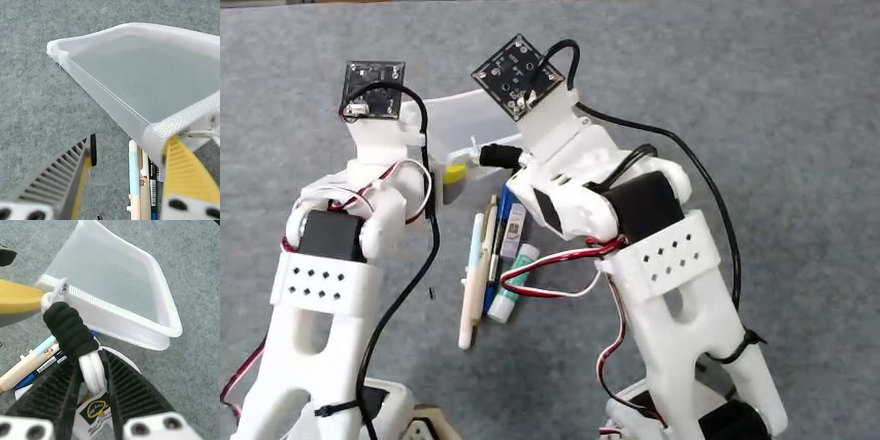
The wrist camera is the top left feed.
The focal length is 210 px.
- Point 196,50 is how far from the camera?
A) 0.22 meters B) 0.16 meters C) 0.31 meters
- A) 0.22 meters
- So how far away from us is point 174,153 in this picture?
A) 0.10 meters B) 0.41 meters C) 0.21 meters
- A) 0.10 meters
- So how far away from us is point 103,61 in this picture?
A) 0.23 meters B) 0.11 meters
- A) 0.23 meters
- How far away does point 23,142 sit from the point where this was shot?
A) 0.15 meters B) 0.41 meters C) 0.09 meters D) 0.25 meters
- D) 0.25 meters
- From where this photo was taken, how far away is point 155,193?
A) 0.24 meters B) 0.11 meters
- A) 0.24 meters
- Say the depth of point 152,187.
A) 0.24 meters B) 0.15 meters
- A) 0.24 meters
- Between point 23,142 and point 152,187, how far is it?
A) 0.05 meters B) 0.09 meters C) 0.16 meters D) 0.03 meters
- C) 0.16 meters
- Less than 0.2 meters from the camera: is that where point 178,45 is?
A) No B) Yes
- A) No
